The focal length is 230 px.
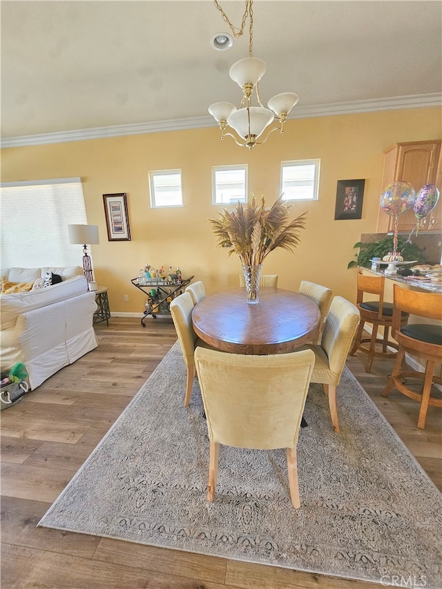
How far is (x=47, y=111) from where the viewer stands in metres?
3.14

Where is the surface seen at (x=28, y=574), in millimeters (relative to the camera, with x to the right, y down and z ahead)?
(-817, 1191, 987)

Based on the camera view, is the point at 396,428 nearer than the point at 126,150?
Yes

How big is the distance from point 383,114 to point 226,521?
4490 millimetres

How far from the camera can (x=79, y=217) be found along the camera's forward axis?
4000mm

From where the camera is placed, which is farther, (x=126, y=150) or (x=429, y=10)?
(x=126, y=150)

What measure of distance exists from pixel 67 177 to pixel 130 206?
120cm

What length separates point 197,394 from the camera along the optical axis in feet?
7.06

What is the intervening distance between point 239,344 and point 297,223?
1046 millimetres

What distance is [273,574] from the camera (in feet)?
3.18

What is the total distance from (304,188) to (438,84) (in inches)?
68.0

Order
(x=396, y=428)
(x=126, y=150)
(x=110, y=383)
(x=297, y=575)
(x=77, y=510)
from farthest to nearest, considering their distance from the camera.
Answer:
(x=126, y=150), (x=110, y=383), (x=396, y=428), (x=77, y=510), (x=297, y=575)

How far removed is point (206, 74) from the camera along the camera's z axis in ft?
8.14

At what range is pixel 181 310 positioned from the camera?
1.73 metres

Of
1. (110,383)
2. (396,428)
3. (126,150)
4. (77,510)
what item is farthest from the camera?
(126,150)

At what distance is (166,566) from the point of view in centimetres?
100

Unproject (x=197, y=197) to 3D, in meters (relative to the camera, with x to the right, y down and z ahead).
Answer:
(-0.37, -1.51, 3.63)

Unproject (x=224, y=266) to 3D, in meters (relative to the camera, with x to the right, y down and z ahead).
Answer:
(0.06, -0.45, 3.78)

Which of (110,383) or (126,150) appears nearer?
(110,383)

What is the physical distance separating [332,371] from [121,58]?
3.34 meters

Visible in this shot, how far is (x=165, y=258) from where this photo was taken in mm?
3922

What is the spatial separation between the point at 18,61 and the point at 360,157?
403 centimetres

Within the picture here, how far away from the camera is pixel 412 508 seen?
1.18 m
